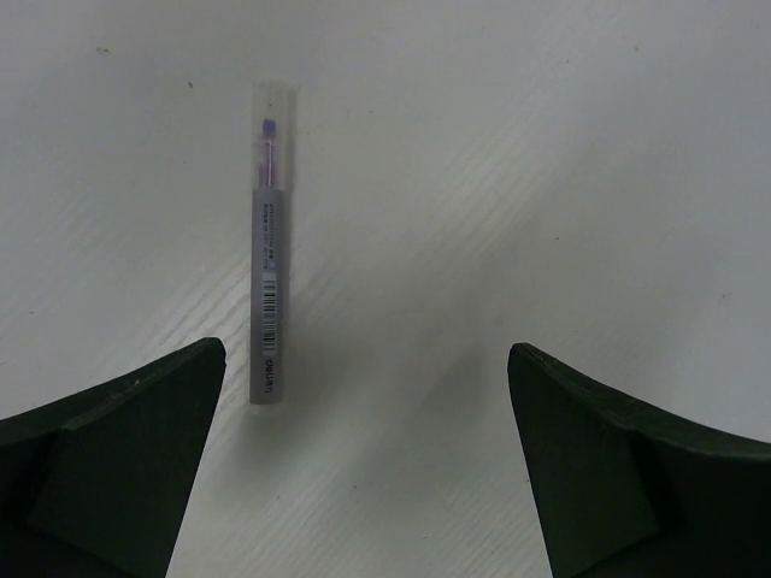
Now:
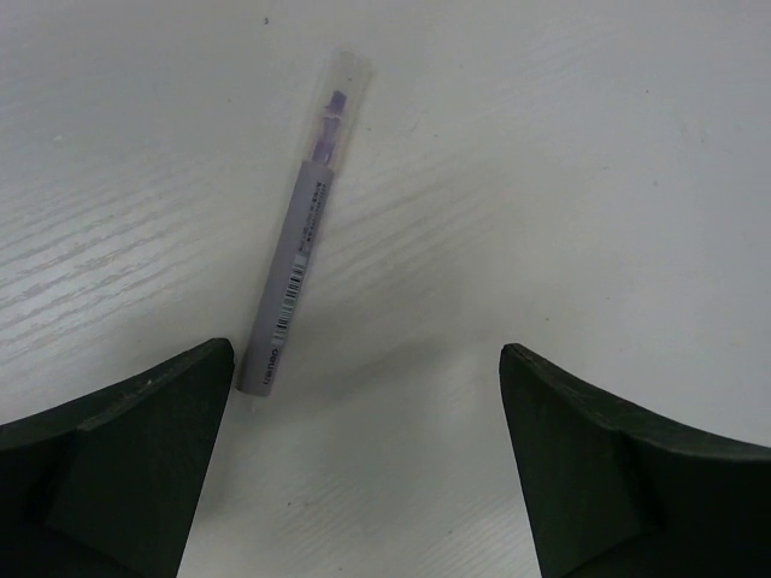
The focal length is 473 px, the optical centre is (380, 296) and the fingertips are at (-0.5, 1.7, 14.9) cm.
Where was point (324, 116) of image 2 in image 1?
[259, 144]
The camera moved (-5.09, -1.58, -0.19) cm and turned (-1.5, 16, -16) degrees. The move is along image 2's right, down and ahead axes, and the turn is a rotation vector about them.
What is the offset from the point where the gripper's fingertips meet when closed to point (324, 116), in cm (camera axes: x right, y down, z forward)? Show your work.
In image 1: (259, 144)
Lens distortion: small
With the camera's turn undone = (259, 144) rotated by (1.5, -16, 16) degrees = (160, 63)
Parallax in x = 160 - 324 = -164 px
Pixels from centre = 160 - 380 = -220 px
Depth = (focal length × move right - pixels from centre × move ahead) / parallax = (473 × (-5.09) - (-220) × (-0.19)) / (-164) = (-2407.57 - 41.8) / (-164) = -2449.37 / (-164) = 14.9 cm
Right of the camera = (x - centre x) × depth / focal length = (324 - 380) × 14.9 / 473 = -1.8 cm
Down from the camera = (y - centre y) × depth / focal length = (116 - 296) × 14.9 / 473 = -5.7 cm
From the fingertips = (right, down, depth) - fingertips = (-1.8, -5.7, 14.9) - (-0.5, 1.7, 14.9) = (-1.3, -7.4, 0.0) cm
Between the fingers? no
